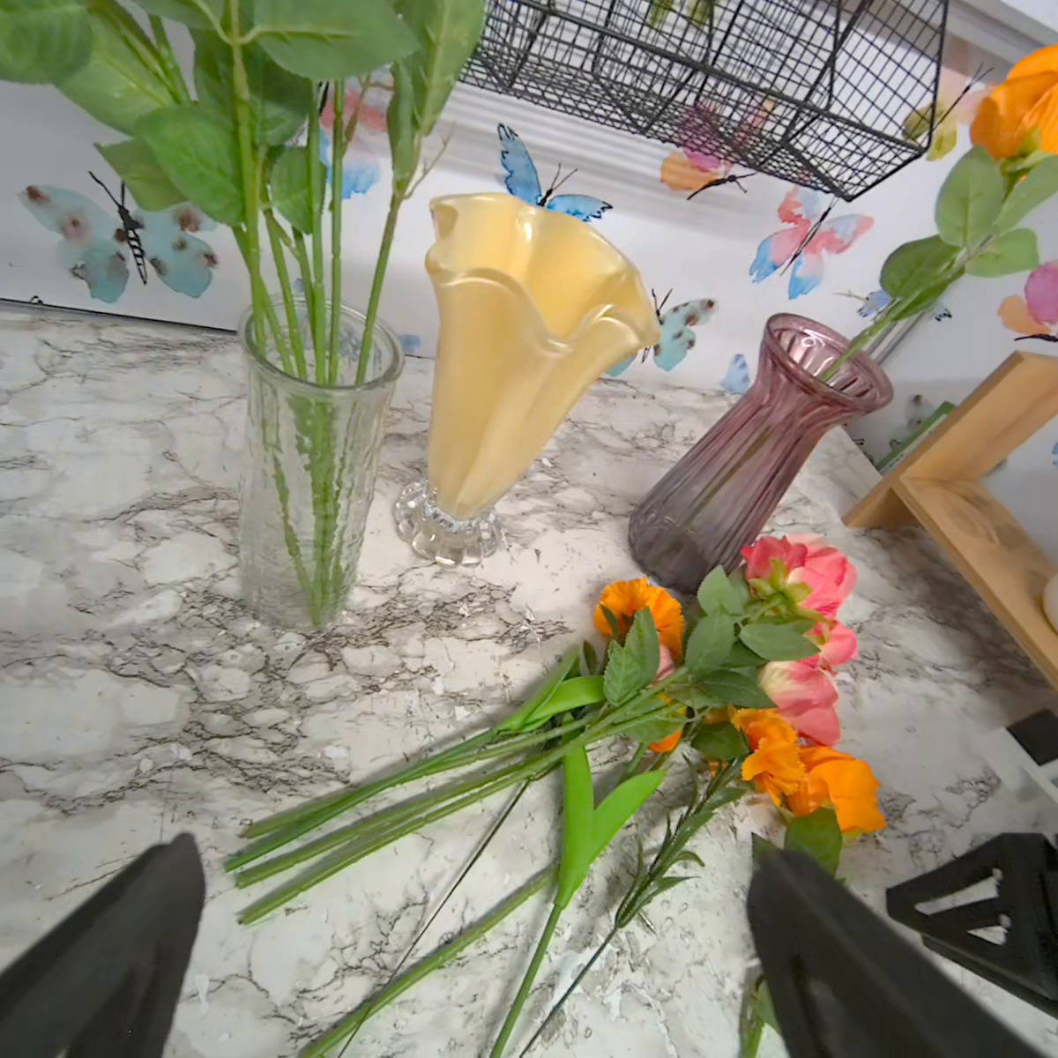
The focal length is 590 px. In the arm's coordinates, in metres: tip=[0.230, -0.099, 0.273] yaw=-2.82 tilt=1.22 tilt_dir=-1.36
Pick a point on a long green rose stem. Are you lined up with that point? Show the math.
Long green rose stem: at (539, 883)
Spot straight below the gripper: (311, 1035)
Error right in the picture ≈ 0.120 m
Error up in the picture ≈ 0.068 m
Picture right, in the arm's axes = (cos(yaw), sin(yaw)) = (cos(-2.82), sin(-2.82)) = (-0.949, -0.316)
Picture up, in the arm's axes = (-sin(yaw), cos(yaw)) = (0.316, -0.949)
Move = error right * picture right + error up * picture up = 0.120 * (-0.949, -0.316) + 0.068 * (0.316, -0.949) = (-0.092, -0.102) m
New position = tip + move = (0.230, -0.099) + (-0.092, -0.102) = (0.138, -0.201) m
Distance to move = sqrt((-0.092)^2 + (-0.102)^2) = 0.137 m
Lined up (within 0.02 m)? 0.137 >= 0.02, so no
